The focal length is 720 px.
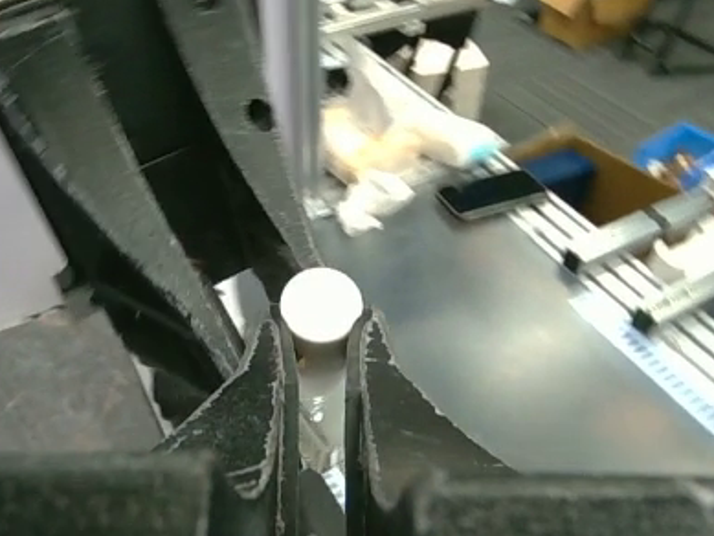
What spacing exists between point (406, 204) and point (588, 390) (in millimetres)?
347

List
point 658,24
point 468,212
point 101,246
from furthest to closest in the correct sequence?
point 658,24
point 468,212
point 101,246

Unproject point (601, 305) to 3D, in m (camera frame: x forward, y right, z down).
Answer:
(0.840, 0.281, 0.043)

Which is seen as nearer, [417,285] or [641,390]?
[641,390]

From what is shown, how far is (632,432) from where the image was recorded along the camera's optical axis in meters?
0.72

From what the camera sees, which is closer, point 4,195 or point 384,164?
point 4,195

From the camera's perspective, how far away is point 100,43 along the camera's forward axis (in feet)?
0.59

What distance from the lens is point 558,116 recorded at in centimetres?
269.8

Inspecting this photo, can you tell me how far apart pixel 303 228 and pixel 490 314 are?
66.8cm

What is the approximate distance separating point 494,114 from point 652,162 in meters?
0.81

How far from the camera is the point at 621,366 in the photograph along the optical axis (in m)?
0.78

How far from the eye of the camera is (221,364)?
0.17 meters

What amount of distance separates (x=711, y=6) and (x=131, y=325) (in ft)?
13.31

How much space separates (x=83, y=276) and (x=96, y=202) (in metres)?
0.04

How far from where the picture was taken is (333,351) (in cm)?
11.6

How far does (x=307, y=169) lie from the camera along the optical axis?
0.93 meters

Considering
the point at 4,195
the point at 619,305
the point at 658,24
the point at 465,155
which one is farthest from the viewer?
the point at 658,24

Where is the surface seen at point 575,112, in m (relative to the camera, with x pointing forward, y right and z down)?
(2.726, 0.828, -0.591)

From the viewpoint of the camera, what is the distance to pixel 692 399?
746mm

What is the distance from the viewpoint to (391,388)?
100 mm

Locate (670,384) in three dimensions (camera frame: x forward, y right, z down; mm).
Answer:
(759, 325, 120)

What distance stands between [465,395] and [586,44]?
2804 millimetres

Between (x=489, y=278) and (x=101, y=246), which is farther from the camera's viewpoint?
(x=489, y=278)
